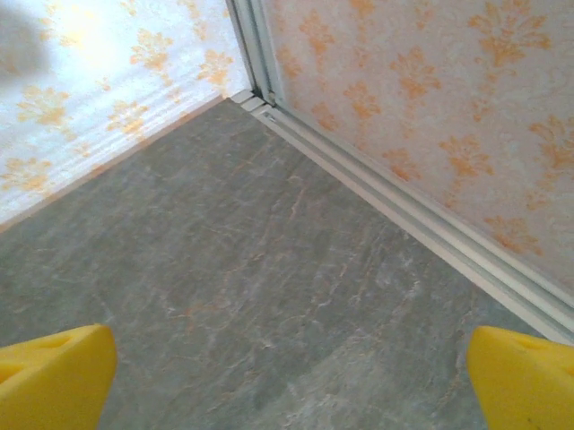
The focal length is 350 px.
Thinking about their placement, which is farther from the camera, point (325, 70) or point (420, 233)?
point (325, 70)

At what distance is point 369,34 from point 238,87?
268 millimetres

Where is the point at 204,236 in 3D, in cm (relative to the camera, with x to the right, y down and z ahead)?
(-9.3, 2.7, 37.8)

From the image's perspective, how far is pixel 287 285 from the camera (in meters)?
0.329

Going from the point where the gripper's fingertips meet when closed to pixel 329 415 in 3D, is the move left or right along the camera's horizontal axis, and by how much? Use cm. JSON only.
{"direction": "right", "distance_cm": 2.9}

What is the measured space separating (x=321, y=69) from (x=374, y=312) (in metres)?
0.296

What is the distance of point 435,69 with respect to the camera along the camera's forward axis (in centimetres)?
30.2

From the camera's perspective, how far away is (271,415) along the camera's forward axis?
0.266 meters

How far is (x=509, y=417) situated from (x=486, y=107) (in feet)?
0.885

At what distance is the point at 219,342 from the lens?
0.306 meters

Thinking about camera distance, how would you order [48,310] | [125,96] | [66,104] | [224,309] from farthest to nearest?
[125,96] → [66,104] → [48,310] → [224,309]

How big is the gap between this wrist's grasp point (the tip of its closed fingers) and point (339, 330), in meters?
0.217

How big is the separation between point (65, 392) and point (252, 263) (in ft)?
0.900

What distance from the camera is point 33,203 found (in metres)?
0.456

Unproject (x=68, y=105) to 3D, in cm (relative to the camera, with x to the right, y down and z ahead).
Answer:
(-26.9, -13.0, 42.1)

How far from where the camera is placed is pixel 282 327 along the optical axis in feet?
1.002

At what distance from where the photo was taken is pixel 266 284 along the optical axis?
0.332 m

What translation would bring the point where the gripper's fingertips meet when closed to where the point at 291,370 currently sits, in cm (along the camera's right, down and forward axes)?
(0.0, 9.3, 19.0)

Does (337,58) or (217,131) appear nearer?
(337,58)

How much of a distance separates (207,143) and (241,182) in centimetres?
9.4

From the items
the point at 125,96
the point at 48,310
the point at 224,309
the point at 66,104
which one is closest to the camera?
the point at 224,309

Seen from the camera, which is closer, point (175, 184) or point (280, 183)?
point (280, 183)

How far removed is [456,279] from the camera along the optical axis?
305mm

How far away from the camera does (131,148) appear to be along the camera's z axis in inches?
19.45

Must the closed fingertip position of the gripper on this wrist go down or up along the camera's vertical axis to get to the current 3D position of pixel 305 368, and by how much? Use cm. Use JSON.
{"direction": "down", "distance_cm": 9.1}

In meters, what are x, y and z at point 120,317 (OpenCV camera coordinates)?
(-0.164, 0.102, 0.336)

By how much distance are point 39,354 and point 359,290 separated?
27.0 centimetres
